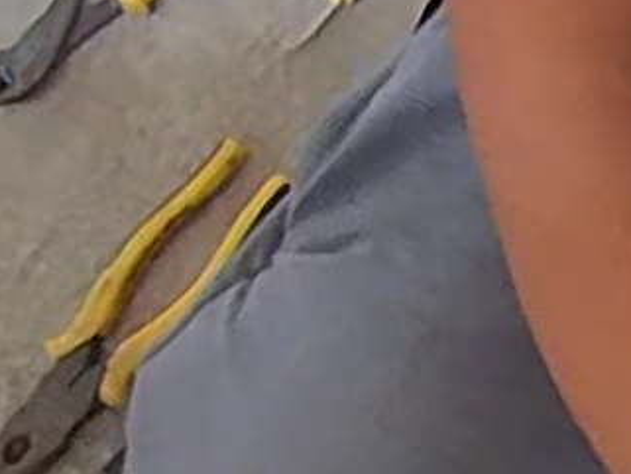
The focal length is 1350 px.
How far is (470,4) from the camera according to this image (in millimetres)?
304

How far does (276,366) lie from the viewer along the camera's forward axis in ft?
1.399

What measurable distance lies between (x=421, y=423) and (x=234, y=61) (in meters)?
0.414

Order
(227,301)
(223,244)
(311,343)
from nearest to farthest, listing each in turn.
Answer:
1. (311,343)
2. (227,301)
3. (223,244)

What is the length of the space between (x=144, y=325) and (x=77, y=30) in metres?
0.179

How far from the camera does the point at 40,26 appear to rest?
76.5cm

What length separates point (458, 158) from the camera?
1.339 ft

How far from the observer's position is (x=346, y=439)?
392mm

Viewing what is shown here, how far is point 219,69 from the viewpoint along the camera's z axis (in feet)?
2.495

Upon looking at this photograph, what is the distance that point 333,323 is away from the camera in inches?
16.41

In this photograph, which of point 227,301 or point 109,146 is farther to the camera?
point 109,146

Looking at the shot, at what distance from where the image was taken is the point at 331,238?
0.442 meters

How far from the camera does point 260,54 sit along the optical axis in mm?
764

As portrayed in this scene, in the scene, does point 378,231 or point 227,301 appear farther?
point 227,301

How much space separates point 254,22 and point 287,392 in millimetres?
391

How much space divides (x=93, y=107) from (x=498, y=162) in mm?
477

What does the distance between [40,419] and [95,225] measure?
10.7cm

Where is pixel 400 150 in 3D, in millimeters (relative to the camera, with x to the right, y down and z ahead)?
(27, -27, 426)

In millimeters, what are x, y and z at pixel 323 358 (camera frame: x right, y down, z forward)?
(3, 36, 409)

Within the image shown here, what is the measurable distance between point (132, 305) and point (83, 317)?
0.025m

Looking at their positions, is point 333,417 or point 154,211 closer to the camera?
point 333,417

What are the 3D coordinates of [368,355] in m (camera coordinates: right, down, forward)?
(0.016, 0.035, 0.400)

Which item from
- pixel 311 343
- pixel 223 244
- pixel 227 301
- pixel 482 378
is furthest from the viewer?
pixel 223 244
